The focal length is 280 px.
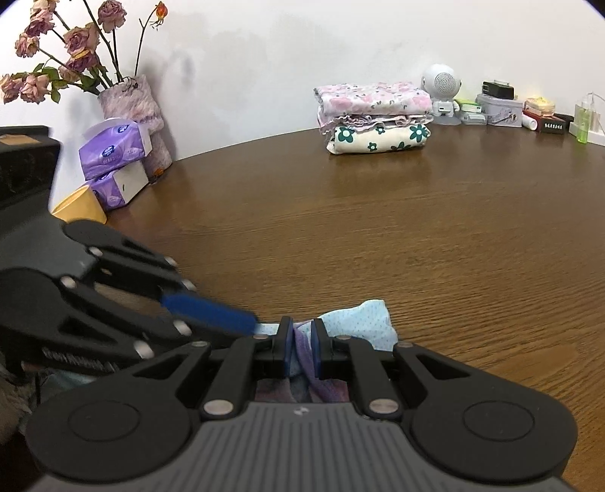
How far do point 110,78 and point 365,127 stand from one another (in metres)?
0.558

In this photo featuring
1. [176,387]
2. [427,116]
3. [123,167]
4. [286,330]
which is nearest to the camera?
[176,387]

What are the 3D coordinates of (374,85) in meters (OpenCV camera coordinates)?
(0.121, -0.278, 0.392)

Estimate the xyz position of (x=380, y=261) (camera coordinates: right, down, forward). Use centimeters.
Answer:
(6.4, 0.5, 22.2)

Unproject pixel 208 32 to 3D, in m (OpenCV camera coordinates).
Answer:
(-0.205, -0.493, 0.454)

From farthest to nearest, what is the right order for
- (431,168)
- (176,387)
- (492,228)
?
(431,168)
(492,228)
(176,387)

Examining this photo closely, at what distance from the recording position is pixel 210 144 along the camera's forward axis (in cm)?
62.5

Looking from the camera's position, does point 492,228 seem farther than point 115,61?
No

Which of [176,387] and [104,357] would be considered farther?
[104,357]

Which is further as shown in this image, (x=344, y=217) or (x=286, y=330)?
(x=344, y=217)

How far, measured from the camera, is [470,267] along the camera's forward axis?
0.196 metres

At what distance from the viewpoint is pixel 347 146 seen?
39.6 cm

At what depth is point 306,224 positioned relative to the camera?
11.14 inches

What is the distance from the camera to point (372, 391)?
0.207ft

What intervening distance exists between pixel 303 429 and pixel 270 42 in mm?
653

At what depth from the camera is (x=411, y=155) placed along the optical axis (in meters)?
0.378

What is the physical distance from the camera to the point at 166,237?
32.9 cm

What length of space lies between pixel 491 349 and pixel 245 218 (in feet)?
0.902

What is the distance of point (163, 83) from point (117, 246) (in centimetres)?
59.2

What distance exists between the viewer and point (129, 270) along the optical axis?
0.140m

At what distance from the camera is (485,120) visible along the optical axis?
472 millimetres

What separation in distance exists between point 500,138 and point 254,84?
0.525m

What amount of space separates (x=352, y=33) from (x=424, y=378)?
63.8cm
